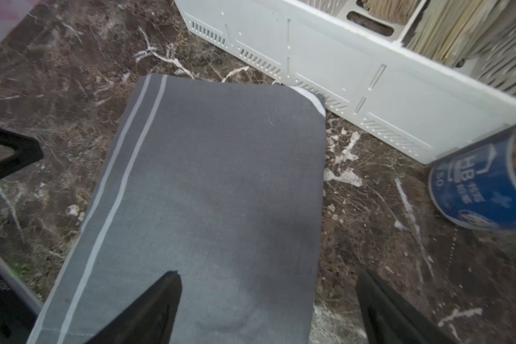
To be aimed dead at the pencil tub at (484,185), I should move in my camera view up.
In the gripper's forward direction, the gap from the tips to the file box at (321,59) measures 5.0 inches.
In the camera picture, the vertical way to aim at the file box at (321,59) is up.
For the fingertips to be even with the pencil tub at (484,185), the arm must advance 2.1 inches.
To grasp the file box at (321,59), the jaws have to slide right.
